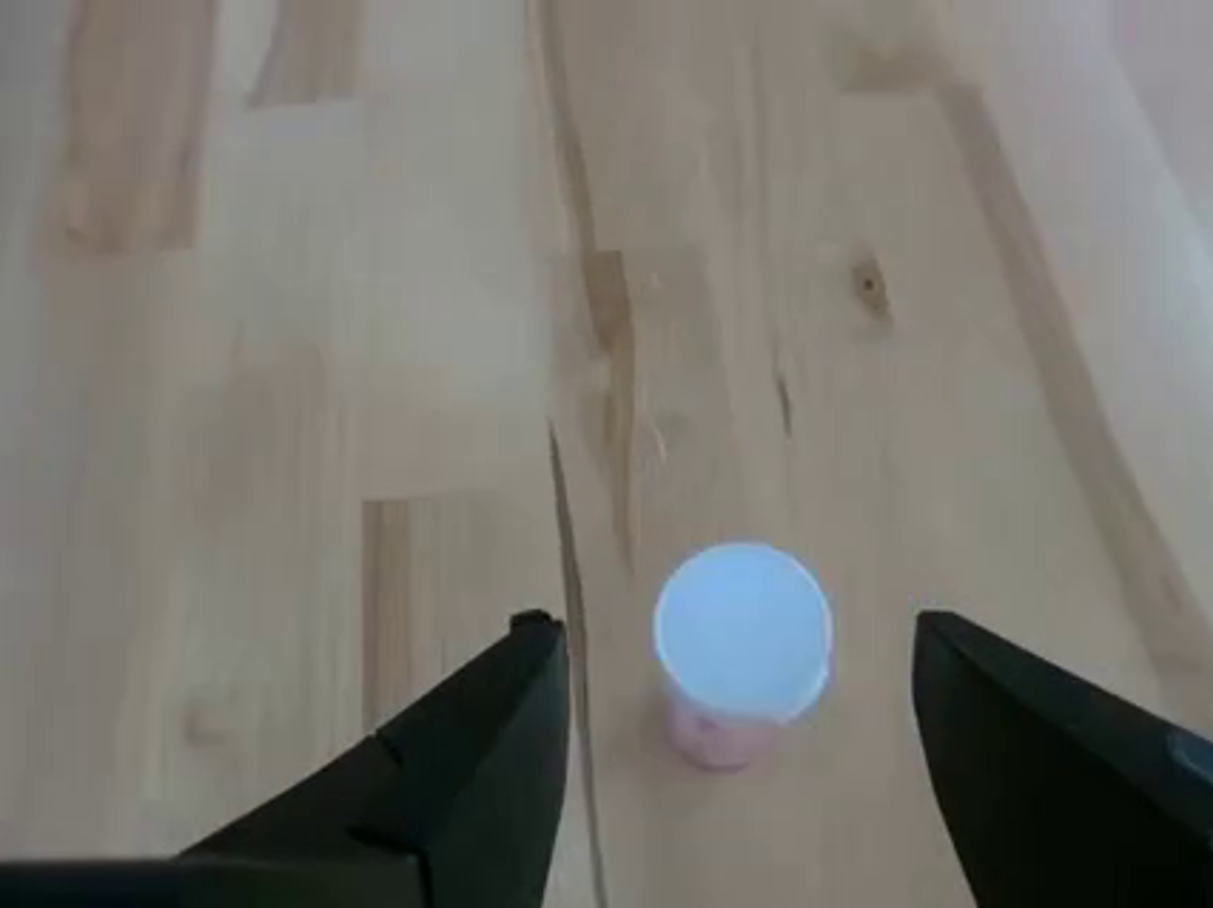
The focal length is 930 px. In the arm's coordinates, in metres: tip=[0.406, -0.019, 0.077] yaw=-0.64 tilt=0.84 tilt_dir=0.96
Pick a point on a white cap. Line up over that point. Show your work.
White cap: at (741, 607)
Where the gripper would land: (753, 711)
Offset right in the image ≈ -0.001 m
Offset up in the image ≈ 0.015 m
Image right, in the arm's axes = (cos(yaw), sin(yaw)) = (cos(-0.64), sin(-0.64)) = (0.802, -0.597)
Image up, in the arm's axes = (-sin(yaw), cos(yaw)) = (0.597, 0.802)
Move = offset right · image right + offset up · image up = -0.001 · (0.802, -0.597) + 0.015 · (0.597, 0.802) = (0.008, 0.013) m
Goal = tip + move = (0.406, -0.019) + (0.008, 0.013) = (0.414, -0.006) m
Distance to move = √(0.008² + 0.013²) = 0.015 m
Lined up before the move (within 0.02 m)? 0.015 < 0.02, so yes
